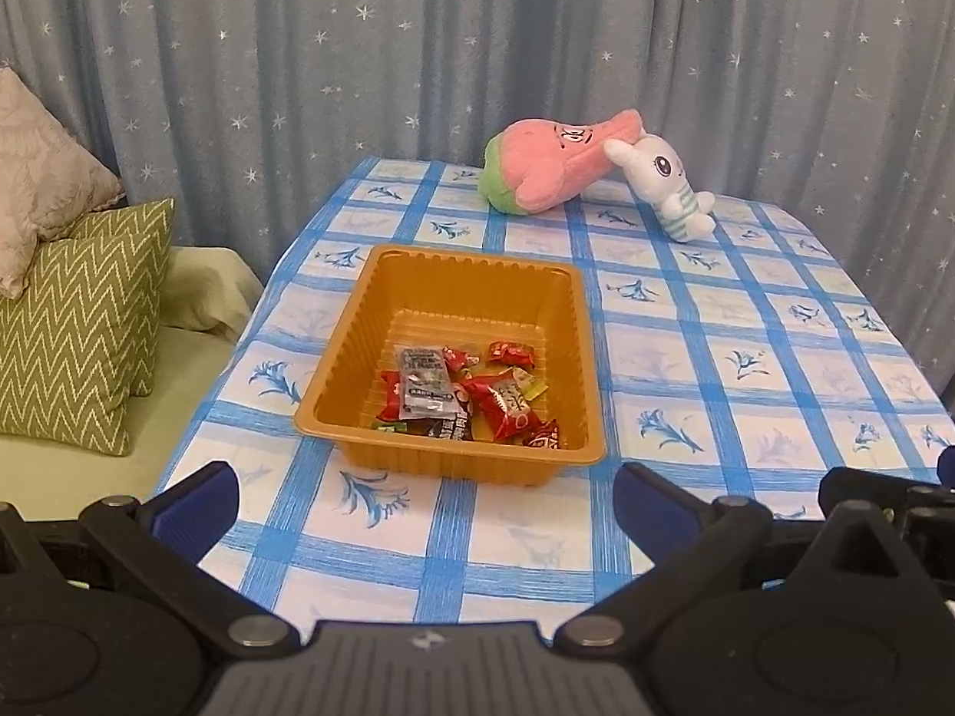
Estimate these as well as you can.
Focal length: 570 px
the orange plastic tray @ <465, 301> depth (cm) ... 59.9
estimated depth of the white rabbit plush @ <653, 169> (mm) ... 710
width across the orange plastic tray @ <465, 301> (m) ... 0.216
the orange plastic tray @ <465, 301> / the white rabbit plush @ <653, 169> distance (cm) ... 34.2
